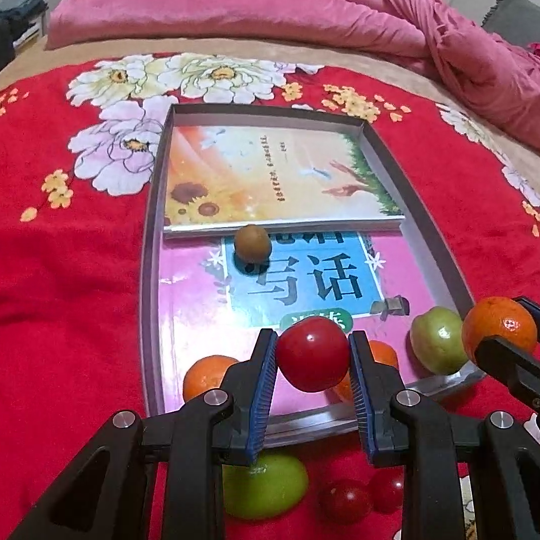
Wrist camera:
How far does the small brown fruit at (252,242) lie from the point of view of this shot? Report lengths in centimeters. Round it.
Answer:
20 cm
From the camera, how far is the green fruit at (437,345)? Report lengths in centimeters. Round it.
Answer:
18 cm
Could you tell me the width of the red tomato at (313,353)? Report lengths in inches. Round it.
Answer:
1 in
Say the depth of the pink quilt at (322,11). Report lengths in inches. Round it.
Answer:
21 in
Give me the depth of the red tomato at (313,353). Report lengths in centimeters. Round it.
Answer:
11 cm
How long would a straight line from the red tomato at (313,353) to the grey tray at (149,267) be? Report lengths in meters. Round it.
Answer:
0.13 m
